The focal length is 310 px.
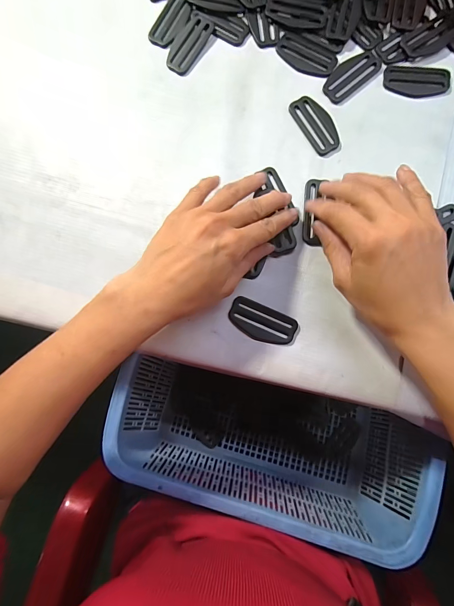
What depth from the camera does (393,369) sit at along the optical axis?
0.263 m

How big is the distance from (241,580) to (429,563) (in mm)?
357

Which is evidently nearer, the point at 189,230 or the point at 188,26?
the point at 189,230

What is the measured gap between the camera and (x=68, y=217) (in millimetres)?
295

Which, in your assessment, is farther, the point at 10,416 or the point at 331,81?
the point at 331,81

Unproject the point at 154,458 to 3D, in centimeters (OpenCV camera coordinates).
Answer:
(-8.7, 18.6, 37.3)

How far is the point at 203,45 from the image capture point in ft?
1.008

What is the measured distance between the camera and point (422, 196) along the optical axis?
0.755ft

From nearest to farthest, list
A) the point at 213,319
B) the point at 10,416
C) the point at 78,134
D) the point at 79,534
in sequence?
the point at 10,416 → the point at 213,319 → the point at 78,134 → the point at 79,534

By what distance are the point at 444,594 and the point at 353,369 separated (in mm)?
362

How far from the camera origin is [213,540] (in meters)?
0.285

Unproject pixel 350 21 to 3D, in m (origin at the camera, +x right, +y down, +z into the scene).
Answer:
(0.118, -0.271, 0.299)

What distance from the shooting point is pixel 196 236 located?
221 millimetres

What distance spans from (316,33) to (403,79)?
0.095 m

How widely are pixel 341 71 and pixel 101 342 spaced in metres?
0.325

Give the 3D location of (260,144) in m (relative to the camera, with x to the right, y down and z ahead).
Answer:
(0.031, -0.149, 0.293)

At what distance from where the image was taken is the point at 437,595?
389 millimetres

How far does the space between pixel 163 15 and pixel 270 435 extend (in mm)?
505

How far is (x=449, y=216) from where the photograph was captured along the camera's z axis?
275 millimetres

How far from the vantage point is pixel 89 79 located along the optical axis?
0.317 meters

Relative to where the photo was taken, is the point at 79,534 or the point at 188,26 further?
the point at 79,534

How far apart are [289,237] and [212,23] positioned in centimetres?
23.0

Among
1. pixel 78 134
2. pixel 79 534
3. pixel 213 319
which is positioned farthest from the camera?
pixel 79 534
